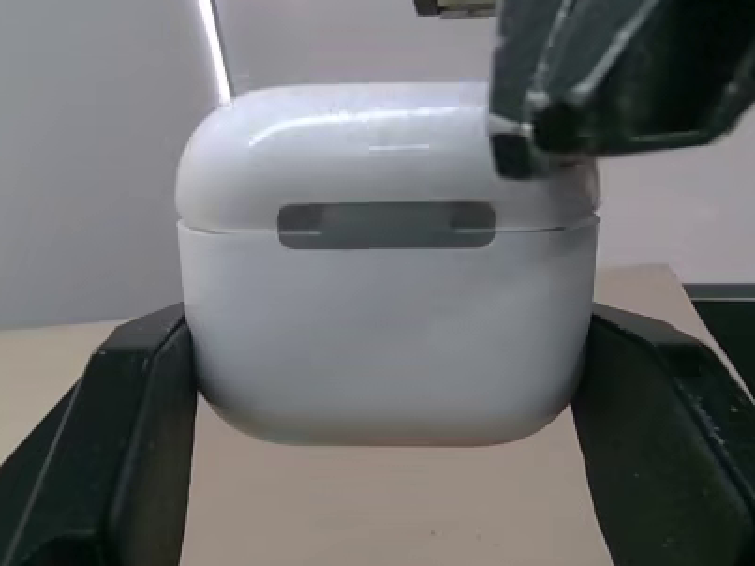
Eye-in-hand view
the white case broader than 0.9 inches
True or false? True
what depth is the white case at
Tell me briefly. 3.1 inches.
